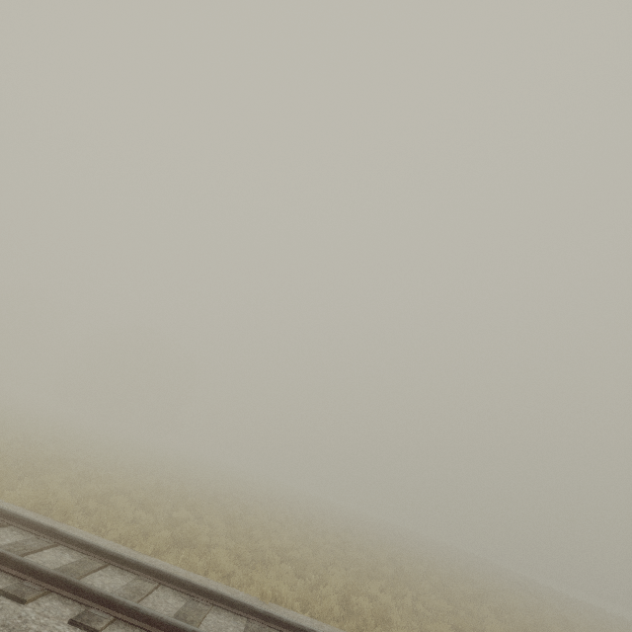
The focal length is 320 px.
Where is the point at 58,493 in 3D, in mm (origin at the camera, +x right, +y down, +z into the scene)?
(-7829, 5395, 9617)

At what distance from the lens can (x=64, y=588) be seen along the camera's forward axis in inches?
183

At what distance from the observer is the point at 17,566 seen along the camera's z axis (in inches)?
187

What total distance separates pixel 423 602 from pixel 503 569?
3427 cm

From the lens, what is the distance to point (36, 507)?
8.19m

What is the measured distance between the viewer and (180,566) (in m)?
7.93

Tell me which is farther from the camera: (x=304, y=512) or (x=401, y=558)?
(x=304, y=512)

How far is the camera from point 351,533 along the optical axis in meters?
23.9

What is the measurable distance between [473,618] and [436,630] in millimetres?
4502

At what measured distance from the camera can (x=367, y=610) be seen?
8844 millimetres

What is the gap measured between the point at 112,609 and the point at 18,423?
2586 centimetres

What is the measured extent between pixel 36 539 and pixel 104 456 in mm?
16833

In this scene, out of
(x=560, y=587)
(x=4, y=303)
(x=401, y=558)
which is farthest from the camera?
(x=4, y=303)

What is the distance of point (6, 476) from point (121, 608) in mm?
9088

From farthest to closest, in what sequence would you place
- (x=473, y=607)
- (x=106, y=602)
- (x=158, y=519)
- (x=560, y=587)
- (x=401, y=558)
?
(x=560, y=587)
(x=401, y=558)
(x=473, y=607)
(x=158, y=519)
(x=106, y=602)

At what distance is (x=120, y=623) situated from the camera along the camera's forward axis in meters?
4.49

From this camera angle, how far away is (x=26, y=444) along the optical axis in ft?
53.1

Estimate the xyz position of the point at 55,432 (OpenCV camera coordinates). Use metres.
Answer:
(-19.78, 8.82, 24.02)

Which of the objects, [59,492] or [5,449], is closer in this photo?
[59,492]

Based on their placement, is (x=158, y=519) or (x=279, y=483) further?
(x=279, y=483)
